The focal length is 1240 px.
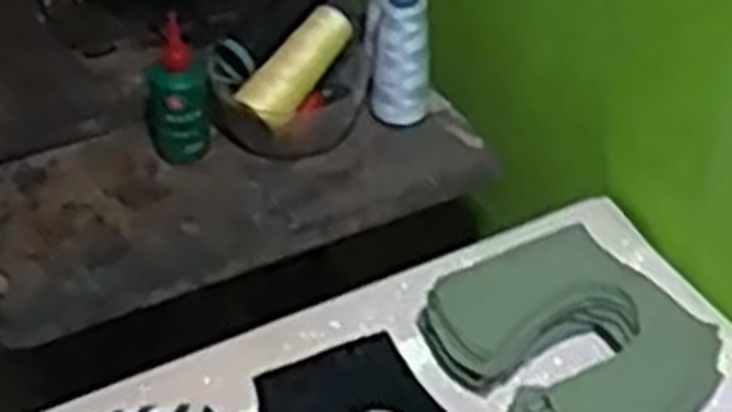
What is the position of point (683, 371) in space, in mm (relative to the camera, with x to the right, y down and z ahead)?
(190, 98, 746)

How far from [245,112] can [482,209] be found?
0.196 m

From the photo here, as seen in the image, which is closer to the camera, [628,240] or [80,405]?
[80,405]

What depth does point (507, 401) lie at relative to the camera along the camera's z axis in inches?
30.29

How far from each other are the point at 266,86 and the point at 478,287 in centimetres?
24.2

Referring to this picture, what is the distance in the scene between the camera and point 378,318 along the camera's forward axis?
32.09 inches

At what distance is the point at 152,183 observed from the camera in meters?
0.936

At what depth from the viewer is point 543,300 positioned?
30.90 inches

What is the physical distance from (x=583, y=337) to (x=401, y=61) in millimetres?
270

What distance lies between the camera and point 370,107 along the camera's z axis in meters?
0.962

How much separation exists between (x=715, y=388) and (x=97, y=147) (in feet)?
1.578

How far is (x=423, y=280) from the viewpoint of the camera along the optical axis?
0.829 m

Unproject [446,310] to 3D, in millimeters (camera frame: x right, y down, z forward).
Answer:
(50, 64, 775)

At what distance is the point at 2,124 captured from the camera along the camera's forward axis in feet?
3.130

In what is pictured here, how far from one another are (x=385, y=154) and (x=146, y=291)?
8.20 inches

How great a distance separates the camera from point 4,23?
3.484 feet

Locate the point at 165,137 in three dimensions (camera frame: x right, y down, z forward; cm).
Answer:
(-14.8, -5.1, 92.4)

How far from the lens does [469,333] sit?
77.4 centimetres

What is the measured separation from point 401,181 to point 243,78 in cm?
14.7
